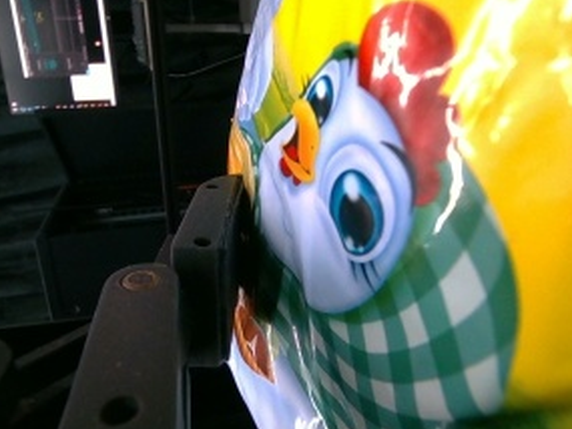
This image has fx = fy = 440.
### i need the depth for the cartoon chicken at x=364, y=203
7 cm

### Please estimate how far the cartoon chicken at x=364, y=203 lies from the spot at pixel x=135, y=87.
176 cm

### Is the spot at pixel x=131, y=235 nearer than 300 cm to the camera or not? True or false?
True

